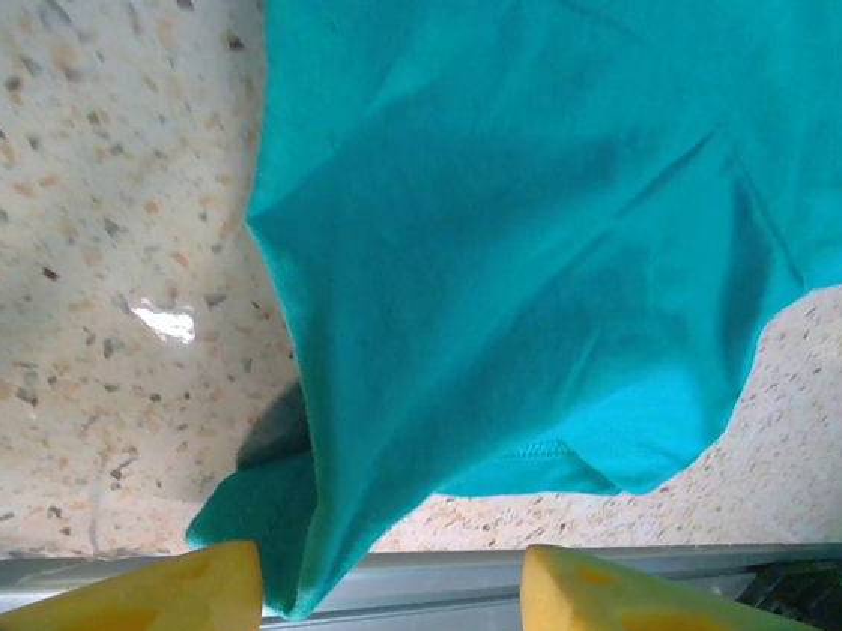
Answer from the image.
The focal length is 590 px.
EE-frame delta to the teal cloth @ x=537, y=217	Right 29 mm, up 45 mm, forward 51 mm.
